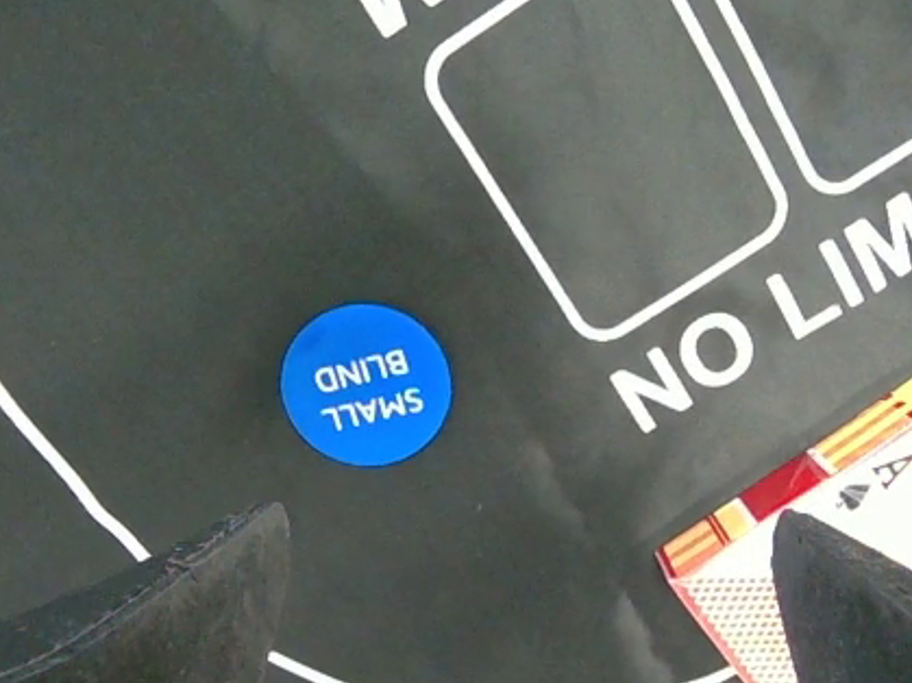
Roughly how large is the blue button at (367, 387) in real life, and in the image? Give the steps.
Actual span: about 4.9 cm
Edges: (306, 326), (425, 444)
Apparent span = sqrt((425 - 306)^2 + (444 - 326)^2) = 168 px
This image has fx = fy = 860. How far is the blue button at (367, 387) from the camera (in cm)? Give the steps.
Depth = focal length * actual span / apparent span = 860 * 4.9 / 168 = 25.1 cm
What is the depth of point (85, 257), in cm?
23.6
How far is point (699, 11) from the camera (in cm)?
22.8
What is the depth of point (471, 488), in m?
0.267
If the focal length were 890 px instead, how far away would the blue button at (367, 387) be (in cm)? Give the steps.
Depth = focal length * actual span / apparent span = 890 * 4.9 / 168 = 26.0 cm
